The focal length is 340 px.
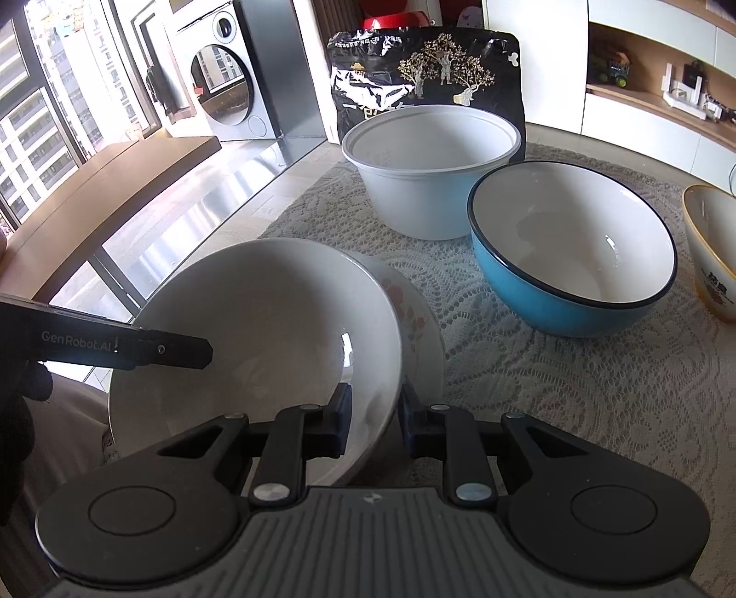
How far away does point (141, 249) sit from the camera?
127.9 cm

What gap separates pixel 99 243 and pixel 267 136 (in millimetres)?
1715

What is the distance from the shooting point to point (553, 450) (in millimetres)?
71

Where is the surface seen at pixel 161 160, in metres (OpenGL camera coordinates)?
(-0.210, 0.148, -0.270)

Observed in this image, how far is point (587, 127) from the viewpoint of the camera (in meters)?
1.175

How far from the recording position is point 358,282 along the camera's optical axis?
0.150 meters

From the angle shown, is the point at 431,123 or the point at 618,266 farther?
the point at 431,123

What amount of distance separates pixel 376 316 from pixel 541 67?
1587 mm

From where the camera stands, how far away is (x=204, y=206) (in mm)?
1359

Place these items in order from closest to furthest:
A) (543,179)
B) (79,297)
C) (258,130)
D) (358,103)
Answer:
(543,179) → (358,103) → (79,297) → (258,130)

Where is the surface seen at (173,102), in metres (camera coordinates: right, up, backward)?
(-1.474, 1.530, -1.869)

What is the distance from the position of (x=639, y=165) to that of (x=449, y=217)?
144.4 centimetres

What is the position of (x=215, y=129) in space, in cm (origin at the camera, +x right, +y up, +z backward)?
(-100.3, 114.5, -179.7)

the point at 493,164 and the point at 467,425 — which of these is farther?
the point at 493,164

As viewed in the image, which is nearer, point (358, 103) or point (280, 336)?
point (280, 336)

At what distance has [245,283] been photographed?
17.8 cm

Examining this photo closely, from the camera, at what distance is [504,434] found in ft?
0.268

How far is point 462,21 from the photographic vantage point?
48.09 inches

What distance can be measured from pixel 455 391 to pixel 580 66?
5.104ft

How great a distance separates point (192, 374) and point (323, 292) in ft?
0.285

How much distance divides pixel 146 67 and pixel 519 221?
9.235 feet

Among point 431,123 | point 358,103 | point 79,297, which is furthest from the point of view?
point 79,297

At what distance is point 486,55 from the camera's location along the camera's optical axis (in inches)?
9.84
